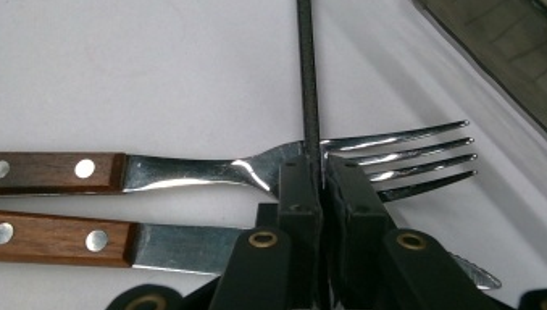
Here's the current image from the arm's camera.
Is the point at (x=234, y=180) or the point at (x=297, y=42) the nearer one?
the point at (x=234, y=180)
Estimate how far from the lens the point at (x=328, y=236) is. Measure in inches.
approximately 3.4 inches
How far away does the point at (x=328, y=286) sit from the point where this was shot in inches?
approximately 3.3 inches
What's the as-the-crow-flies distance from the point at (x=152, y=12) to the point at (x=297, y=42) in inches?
approximately 2.4 inches
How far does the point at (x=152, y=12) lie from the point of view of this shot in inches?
approximately 5.6 inches
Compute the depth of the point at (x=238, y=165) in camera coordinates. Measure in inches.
approximately 4.5 inches
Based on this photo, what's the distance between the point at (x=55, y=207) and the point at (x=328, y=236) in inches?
approximately 3.5 inches
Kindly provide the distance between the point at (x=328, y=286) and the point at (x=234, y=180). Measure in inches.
approximately 1.8 inches
